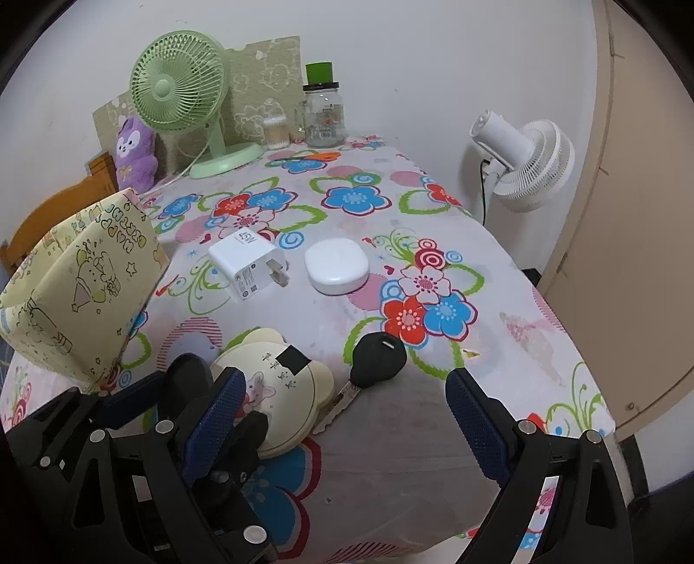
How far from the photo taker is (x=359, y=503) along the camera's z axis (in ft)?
0.326

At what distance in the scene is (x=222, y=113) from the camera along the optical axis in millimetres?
484

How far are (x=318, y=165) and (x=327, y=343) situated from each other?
33.6 cm

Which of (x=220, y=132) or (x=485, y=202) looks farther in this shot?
(x=485, y=202)

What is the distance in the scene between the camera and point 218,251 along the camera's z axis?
0.661 ft

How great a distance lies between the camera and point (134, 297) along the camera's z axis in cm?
18.3

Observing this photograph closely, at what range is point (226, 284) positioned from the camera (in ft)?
0.695

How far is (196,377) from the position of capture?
0.395 feet

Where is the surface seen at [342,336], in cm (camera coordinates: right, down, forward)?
(-0.1, 2.5, 17.0)

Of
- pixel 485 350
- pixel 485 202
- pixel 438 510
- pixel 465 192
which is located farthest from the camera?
pixel 465 192

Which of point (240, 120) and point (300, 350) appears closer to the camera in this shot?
point (300, 350)

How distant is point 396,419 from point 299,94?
671 millimetres

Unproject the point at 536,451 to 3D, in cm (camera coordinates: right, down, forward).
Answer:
(5.4, 4.3, 5.1)

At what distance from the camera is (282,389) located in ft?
0.449

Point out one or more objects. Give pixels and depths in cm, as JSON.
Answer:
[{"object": "black car key", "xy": [379, 357], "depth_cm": 15.0}]

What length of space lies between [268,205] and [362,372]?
0.813 feet

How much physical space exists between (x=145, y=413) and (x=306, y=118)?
54.2 cm

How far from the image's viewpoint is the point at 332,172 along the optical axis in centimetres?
36.9
